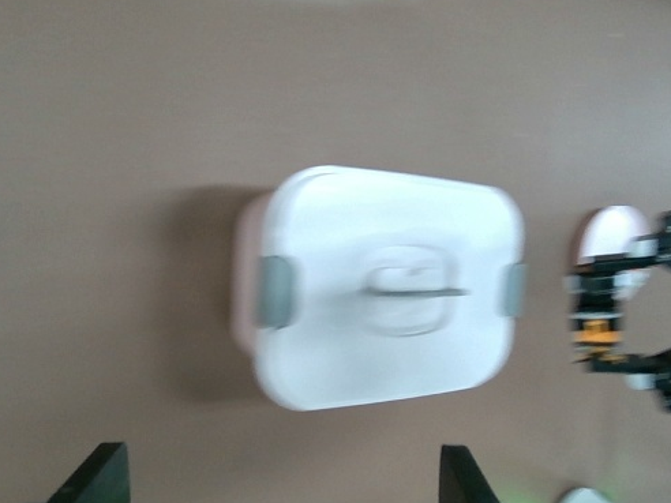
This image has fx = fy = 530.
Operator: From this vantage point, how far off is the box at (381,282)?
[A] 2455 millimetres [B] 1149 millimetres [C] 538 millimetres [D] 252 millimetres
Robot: [C]
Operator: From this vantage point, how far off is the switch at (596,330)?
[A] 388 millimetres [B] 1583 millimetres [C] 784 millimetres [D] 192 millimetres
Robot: [A]
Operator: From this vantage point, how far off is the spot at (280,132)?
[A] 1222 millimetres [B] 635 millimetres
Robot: [B]
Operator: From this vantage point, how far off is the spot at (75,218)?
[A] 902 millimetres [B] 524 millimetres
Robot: [B]
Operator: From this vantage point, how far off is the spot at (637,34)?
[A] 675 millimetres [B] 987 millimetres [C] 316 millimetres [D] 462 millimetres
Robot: [B]
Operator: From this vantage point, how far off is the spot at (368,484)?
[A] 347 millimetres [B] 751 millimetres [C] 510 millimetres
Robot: [B]
